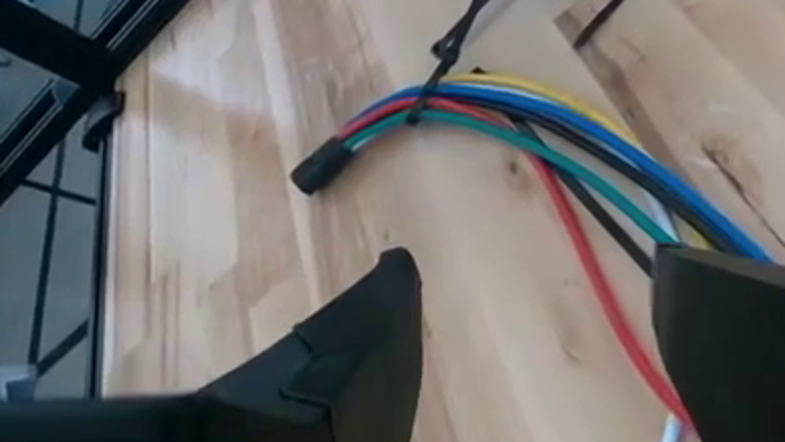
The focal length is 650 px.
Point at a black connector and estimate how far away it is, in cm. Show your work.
Pixel: (325, 162)
Endpoints: (299, 188), (343, 144)
Size in pixels = sqrt((343 - 299)**2 + (188 - 144)**2) = 62 px
Actual size ~ 3.5 cm
Depth = focal length * actual size / size in pixels = 650 * 3.5 / 62 = 36.7 cm
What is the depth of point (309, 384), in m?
0.060
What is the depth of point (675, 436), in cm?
20.1
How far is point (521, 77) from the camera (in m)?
0.304
